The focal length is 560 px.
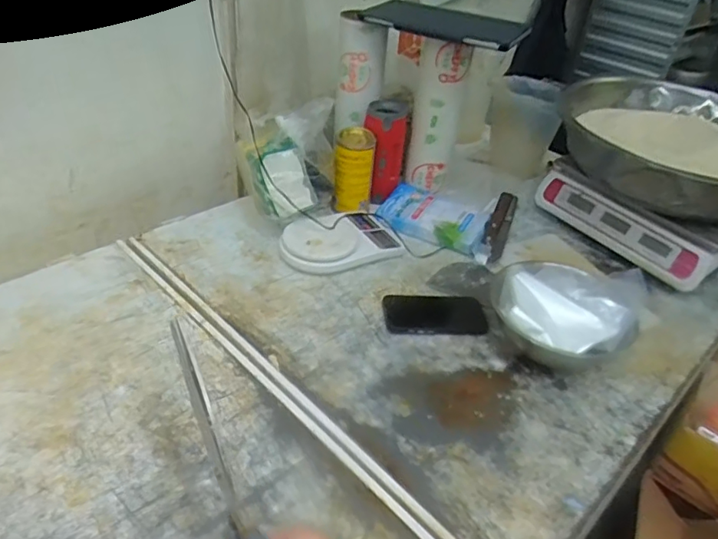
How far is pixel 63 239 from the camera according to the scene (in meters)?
0.98

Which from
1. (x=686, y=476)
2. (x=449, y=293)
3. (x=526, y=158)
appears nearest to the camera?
(x=449, y=293)

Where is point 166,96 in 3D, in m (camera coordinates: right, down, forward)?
(-0.346, -0.310, 1.000)

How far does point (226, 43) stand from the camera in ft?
3.40

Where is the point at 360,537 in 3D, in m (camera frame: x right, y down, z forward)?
(0.001, 0.269, 0.561)

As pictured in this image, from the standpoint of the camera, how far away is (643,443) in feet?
2.31

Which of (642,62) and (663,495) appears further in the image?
(642,62)

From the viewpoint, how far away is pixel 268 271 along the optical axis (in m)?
0.90

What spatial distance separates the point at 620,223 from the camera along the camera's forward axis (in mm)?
1015

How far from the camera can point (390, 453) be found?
640 millimetres

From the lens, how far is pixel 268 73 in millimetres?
1043

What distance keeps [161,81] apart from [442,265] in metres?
0.59

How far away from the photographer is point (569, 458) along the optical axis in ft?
2.19

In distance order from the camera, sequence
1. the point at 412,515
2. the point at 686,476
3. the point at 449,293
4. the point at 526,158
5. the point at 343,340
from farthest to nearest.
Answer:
the point at 526,158 → the point at 686,476 → the point at 449,293 → the point at 343,340 → the point at 412,515

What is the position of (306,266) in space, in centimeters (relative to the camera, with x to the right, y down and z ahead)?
(-8.2, -0.4, 87.0)

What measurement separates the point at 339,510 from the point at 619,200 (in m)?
0.74

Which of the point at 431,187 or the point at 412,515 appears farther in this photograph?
the point at 431,187

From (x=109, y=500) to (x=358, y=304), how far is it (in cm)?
42.2

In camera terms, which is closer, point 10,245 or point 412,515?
point 412,515

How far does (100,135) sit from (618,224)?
92.8 centimetres

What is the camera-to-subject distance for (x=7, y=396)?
66.0 centimetres

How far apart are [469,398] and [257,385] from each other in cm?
27.4

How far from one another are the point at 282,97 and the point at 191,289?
17.01 inches
